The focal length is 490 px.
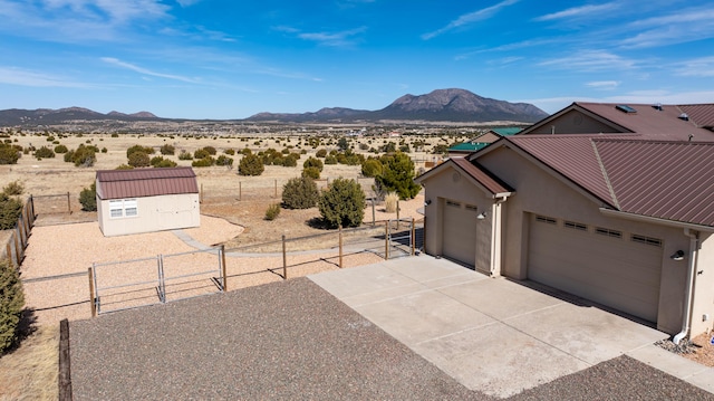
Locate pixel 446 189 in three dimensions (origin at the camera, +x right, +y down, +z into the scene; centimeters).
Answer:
(300, -37, 1636)

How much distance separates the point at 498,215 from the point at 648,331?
4.97 meters

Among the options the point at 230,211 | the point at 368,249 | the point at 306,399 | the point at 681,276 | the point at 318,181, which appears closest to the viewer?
the point at 306,399

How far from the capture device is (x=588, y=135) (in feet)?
54.2

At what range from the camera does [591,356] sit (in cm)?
972

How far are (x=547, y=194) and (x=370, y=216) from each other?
44.9 ft

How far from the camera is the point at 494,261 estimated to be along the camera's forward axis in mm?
14750

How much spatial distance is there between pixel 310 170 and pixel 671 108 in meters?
25.5

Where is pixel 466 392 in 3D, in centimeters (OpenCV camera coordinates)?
(191, 334, 852)

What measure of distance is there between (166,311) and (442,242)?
9.23 m

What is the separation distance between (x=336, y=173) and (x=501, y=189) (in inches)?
1247

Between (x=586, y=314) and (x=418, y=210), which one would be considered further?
(x=418, y=210)

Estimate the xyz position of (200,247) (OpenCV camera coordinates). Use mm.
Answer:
(-6222, 1860, 19438)

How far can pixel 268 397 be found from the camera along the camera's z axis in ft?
27.7

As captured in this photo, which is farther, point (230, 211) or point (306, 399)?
point (230, 211)

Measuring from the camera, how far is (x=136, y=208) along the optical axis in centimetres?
2183

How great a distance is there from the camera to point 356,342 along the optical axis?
415 inches

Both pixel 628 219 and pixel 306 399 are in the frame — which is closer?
pixel 306 399

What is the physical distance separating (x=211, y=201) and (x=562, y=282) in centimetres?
2244

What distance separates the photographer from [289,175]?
4303 centimetres

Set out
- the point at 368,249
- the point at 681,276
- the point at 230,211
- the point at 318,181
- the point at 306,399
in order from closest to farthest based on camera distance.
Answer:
1. the point at 306,399
2. the point at 681,276
3. the point at 368,249
4. the point at 230,211
5. the point at 318,181

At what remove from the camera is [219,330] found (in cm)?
1126

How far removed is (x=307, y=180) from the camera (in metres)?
29.1
